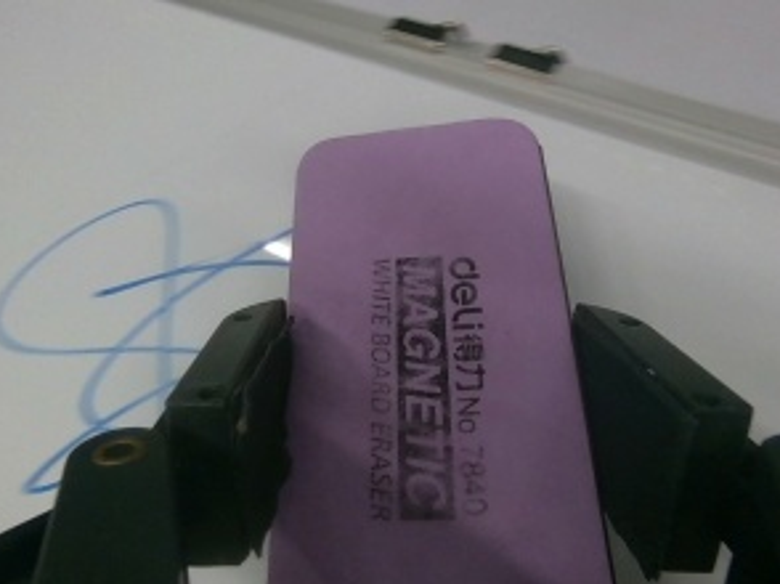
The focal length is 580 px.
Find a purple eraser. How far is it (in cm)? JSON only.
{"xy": [439, 534], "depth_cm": 7.6}
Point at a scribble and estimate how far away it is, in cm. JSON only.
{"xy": [181, 277], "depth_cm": 14.8}
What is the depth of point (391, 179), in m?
0.099
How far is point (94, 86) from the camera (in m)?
0.187
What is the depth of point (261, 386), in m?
0.077
